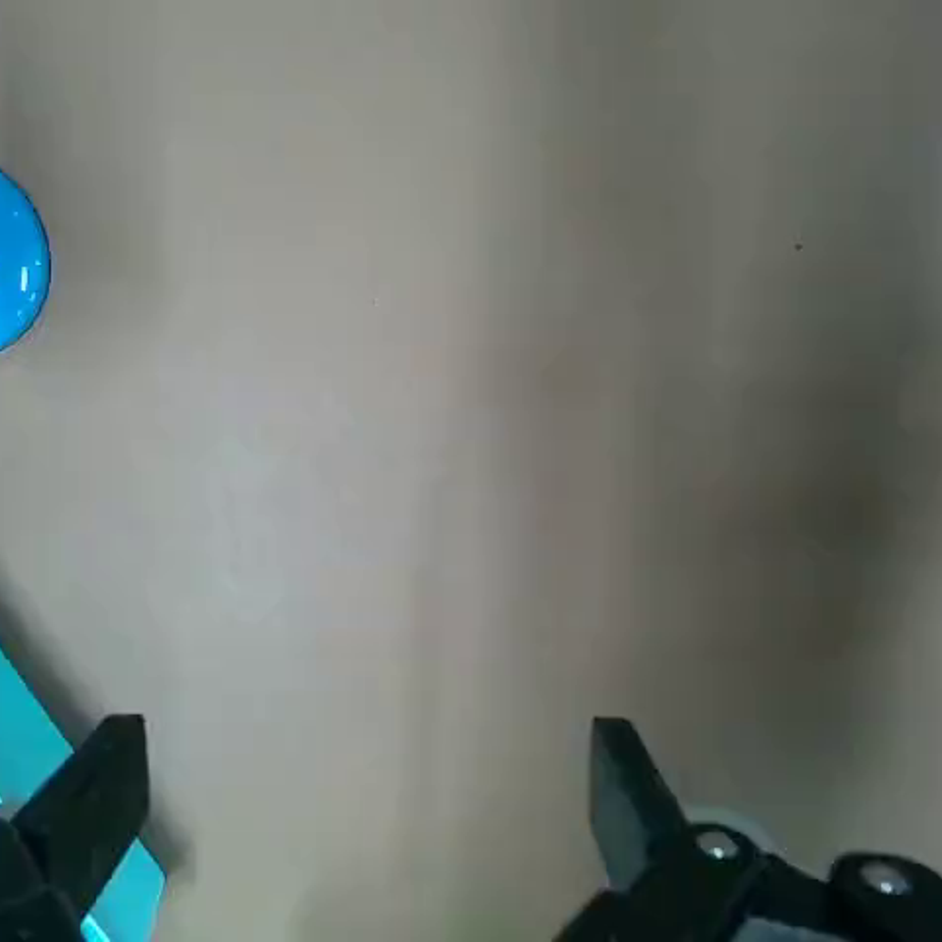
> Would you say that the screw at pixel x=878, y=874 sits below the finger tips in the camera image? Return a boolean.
True
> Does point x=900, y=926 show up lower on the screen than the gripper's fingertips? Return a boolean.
True
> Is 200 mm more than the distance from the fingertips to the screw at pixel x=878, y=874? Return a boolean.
True
